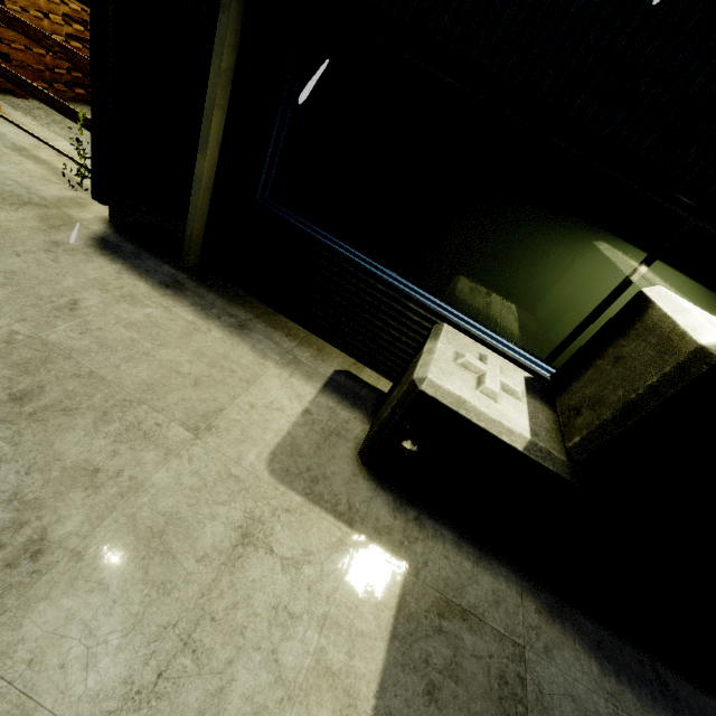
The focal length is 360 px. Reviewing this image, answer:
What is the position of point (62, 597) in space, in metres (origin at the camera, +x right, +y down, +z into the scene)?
(-1.29, 1.04, 1.56)

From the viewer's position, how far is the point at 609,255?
8.89 feet

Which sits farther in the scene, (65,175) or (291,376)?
(65,175)

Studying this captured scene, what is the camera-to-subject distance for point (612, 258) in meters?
2.71

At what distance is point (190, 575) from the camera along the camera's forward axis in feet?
5.93

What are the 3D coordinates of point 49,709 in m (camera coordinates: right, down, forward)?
(-1.14, 1.31, 1.33)

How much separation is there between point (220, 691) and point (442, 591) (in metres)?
1.37

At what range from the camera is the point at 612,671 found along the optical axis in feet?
7.86

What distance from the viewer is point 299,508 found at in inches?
91.0

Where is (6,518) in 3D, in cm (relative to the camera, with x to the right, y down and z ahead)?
(-164, 75, 167)

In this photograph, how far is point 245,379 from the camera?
292 centimetres

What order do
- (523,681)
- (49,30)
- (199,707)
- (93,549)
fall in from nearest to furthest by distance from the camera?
(199,707)
(93,549)
(523,681)
(49,30)

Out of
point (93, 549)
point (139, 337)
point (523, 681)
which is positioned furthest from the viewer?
point (139, 337)

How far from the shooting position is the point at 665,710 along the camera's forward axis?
235 centimetres

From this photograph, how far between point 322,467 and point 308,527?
0.46 m

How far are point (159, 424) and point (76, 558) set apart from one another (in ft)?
2.71

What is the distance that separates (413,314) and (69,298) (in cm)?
280

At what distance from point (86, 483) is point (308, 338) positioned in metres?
2.20

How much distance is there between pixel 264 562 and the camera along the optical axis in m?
2.00

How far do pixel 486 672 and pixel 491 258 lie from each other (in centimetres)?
282

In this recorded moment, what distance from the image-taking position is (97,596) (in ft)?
5.27

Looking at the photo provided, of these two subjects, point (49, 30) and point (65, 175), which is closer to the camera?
point (65, 175)

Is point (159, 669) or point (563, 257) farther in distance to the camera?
point (563, 257)
